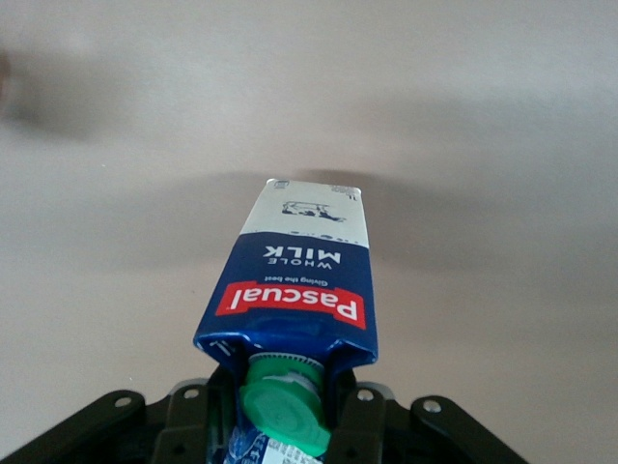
Depth comparison of the green cap at column 284, row 413 and the milk at column 294, row 290: the farther is the milk.
The camera depth at pixel column 349, row 130 is 35.3 cm.
The camera sees pixel column 158, row 324 at a depth of 42.9 cm.
In this photo, of pixel column 52, row 343 and pixel column 451, row 121, the one closer to the camera is pixel column 451, row 121.
Pixel column 181, row 334 is at a depth of 43.4 cm.
From the lens, pixel column 32, row 282 is about 41.3 cm away.
From the green cap at column 284, row 413 to the milk at column 294, row 290 it is 4.2 cm.
The distance from pixel column 32, row 282 to pixel column 349, row 130 is 38.3 cm.
